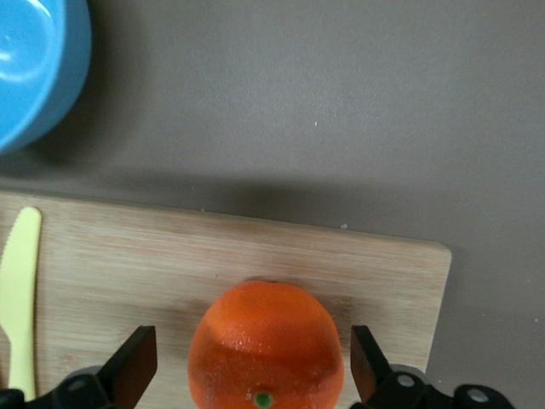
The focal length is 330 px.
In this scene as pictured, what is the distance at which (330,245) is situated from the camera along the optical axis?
0.602 feet

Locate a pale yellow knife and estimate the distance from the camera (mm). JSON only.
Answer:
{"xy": [21, 298], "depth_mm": 188}

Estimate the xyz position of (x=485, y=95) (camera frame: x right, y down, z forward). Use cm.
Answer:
(11.8, -6.3, 18.3)

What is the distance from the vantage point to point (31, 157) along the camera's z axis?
191 mm

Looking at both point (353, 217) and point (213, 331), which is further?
point (353, 217)

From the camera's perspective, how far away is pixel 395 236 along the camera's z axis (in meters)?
0.197

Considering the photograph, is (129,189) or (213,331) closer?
(213,331)

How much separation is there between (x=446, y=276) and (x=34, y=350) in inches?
9.67

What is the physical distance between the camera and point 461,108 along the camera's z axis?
18.5 centimetres

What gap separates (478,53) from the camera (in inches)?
7.08

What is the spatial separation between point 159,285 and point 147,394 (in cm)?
7.3

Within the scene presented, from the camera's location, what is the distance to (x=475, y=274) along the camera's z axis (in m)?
0.201

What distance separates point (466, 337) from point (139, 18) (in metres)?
0.271

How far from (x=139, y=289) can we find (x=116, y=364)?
76 millimetres

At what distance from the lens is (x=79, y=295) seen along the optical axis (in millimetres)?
190

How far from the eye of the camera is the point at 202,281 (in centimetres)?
18.8

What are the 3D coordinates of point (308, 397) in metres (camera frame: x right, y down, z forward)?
(0.014, 0.079, 0.136)

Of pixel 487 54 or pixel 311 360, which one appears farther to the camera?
pixel 487 54
